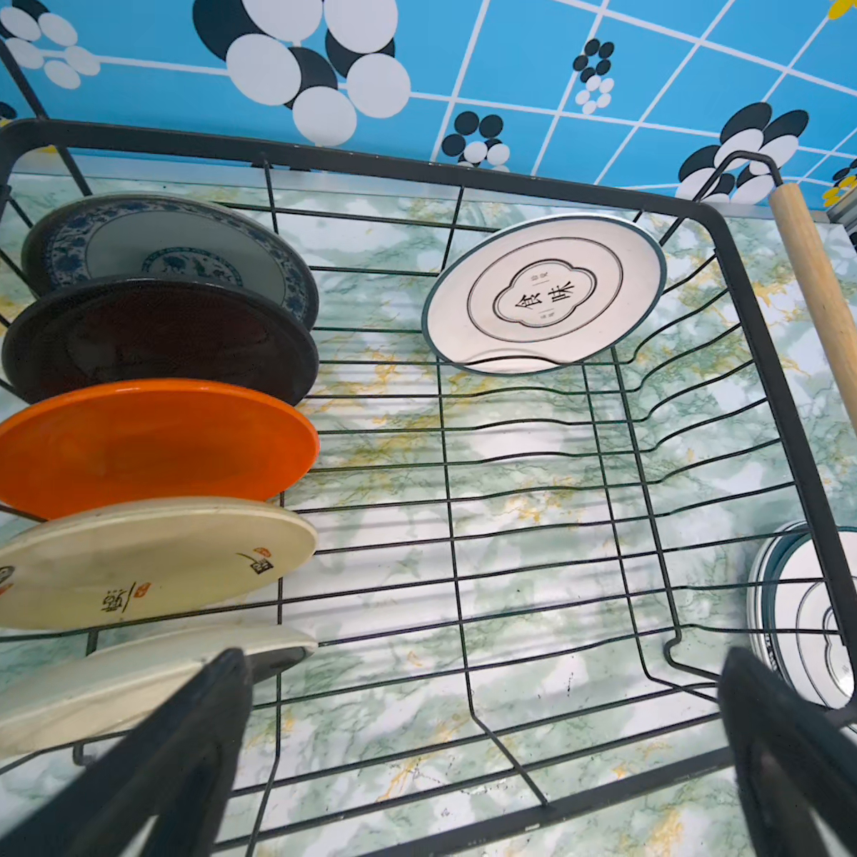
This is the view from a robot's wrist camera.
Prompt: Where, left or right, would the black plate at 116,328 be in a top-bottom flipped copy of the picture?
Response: Left.

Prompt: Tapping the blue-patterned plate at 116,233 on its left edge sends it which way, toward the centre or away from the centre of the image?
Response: Toward the centre.

